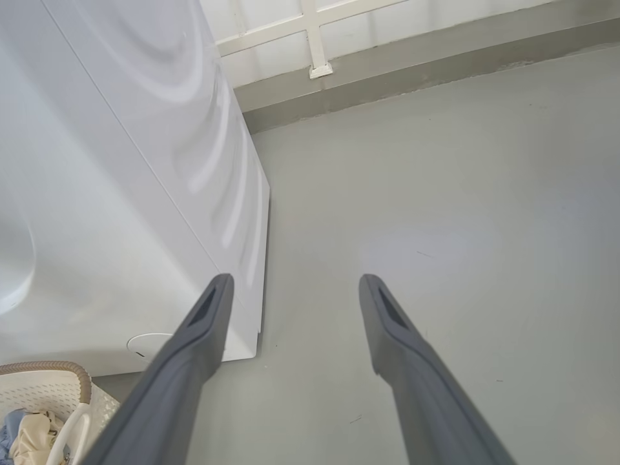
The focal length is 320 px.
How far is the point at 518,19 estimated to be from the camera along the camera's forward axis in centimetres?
88.6

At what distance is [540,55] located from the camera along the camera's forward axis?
82.4 centimetres

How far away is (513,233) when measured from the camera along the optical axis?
49.7 centimetres

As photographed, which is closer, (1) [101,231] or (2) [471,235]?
(1) [101,231]

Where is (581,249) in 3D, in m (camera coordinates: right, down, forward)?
(0.369, 0.023, 0.450)

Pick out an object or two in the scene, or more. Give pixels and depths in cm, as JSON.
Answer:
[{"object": "round service cap", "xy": [147, 342], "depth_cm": 38.9}, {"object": "basket", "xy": [2, 388], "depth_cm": 39.6}, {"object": "machine", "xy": [99, 194], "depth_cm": 22.2}]

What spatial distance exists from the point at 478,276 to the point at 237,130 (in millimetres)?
439

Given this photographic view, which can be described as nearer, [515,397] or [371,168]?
[515,397]

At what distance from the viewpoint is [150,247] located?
26.5 cm

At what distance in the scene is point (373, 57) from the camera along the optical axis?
37.47 inches

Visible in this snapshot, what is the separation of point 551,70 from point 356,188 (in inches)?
22.95

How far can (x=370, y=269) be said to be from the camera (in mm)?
513

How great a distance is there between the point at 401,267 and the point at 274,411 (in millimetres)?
273

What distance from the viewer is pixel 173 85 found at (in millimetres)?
331

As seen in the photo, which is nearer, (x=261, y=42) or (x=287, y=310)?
(x=287, y=310)

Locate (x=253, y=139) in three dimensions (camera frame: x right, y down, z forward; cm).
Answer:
(-16.4, -27.0, 91.5)

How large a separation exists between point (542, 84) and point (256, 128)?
70.9cm

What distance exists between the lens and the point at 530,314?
0.407 meters
